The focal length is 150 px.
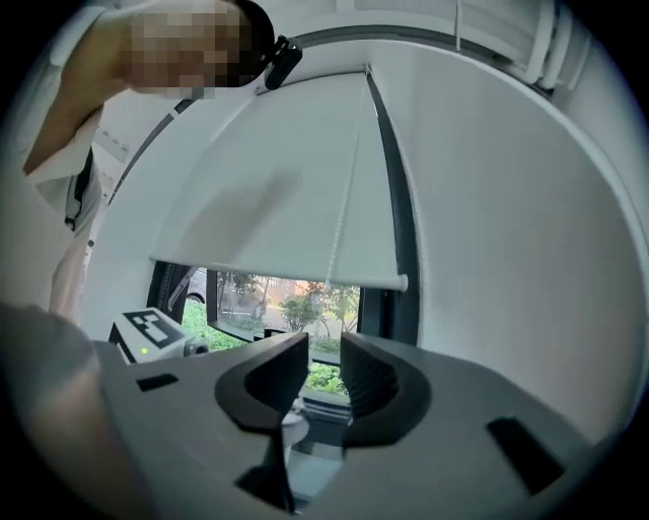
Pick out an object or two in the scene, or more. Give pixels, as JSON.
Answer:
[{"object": "blind", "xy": [285, 184]}, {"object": "chain", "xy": [340, 229]}]

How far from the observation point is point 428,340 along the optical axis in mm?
153

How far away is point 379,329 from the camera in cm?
23.0

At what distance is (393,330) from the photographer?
0.651 feet

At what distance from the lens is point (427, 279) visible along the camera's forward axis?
179 millimetres

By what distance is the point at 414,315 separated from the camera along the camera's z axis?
19.3 cm
